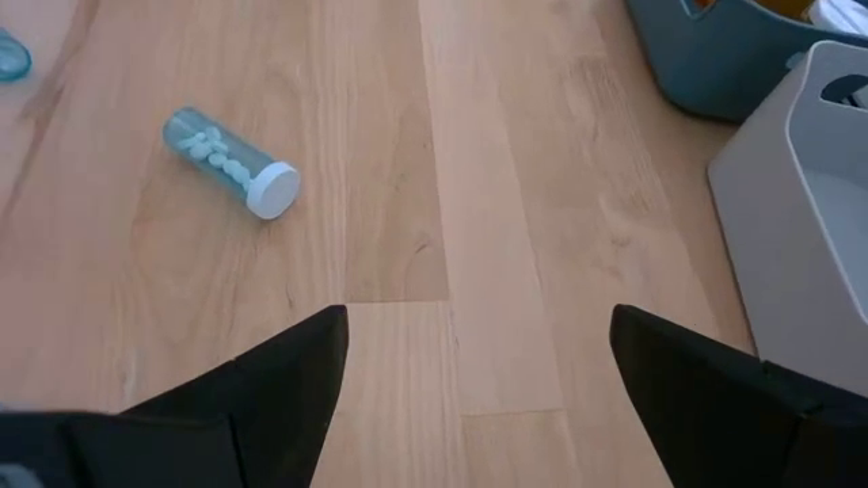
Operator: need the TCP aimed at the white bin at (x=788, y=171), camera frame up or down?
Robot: up
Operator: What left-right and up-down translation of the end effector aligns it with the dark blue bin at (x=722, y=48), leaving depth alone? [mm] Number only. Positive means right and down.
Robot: (155, -75)
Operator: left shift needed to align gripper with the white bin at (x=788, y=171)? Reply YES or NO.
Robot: NO
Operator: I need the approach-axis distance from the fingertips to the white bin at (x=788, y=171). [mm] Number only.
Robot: 116
